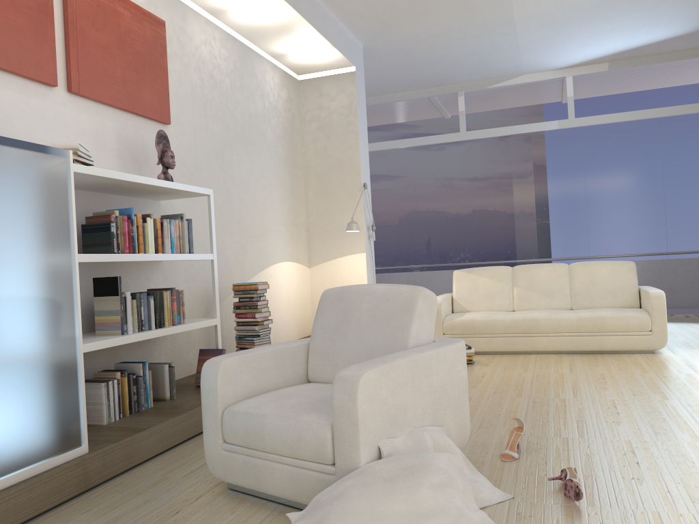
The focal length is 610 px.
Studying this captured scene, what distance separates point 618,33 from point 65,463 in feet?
24.5

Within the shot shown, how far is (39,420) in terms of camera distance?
2.54 metres

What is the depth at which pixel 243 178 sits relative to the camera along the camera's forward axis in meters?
5.75

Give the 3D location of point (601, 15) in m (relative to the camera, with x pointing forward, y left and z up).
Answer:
(6.74, -2.80, 2.75)

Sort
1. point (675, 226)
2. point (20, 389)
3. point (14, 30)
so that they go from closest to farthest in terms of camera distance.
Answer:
1. point (20, 389)
2. point (14, 30)
3. point (675, 226)

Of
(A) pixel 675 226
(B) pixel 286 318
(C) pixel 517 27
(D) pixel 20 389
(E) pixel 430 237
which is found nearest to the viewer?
(D) pixel 20 389

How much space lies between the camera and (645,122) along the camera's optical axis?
8.34 meters

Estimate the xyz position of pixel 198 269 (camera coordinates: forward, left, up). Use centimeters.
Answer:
(495, 123, -6)

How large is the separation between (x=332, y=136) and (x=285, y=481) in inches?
205

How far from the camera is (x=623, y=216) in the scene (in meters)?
8.44

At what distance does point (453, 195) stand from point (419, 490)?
13.1 meters

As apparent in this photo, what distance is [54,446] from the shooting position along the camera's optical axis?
2.61 meters

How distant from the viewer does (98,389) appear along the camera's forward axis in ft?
10.9

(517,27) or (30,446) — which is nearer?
(30,446)

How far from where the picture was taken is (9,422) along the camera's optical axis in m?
2.40

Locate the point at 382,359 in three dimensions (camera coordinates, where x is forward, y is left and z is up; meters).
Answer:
(2.40, -0.13, -0.39)

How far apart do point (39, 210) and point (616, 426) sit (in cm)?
308

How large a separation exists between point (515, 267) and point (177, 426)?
427cm

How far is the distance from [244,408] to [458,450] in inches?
36.8

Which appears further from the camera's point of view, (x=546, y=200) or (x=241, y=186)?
(x=546, y=200)

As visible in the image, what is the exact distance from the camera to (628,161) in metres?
8.42

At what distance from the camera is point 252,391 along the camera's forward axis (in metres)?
2.81

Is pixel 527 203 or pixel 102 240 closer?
pixel 102 240
